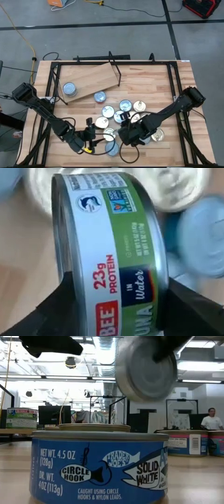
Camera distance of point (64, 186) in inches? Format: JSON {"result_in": 3.6}
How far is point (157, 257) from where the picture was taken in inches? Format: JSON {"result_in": 3.4}
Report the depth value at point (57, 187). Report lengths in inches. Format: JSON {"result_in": 3.8}
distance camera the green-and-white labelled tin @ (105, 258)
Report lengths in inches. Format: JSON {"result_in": 3.2}
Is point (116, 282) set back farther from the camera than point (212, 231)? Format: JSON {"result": false}
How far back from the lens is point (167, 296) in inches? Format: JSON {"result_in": 3.6}
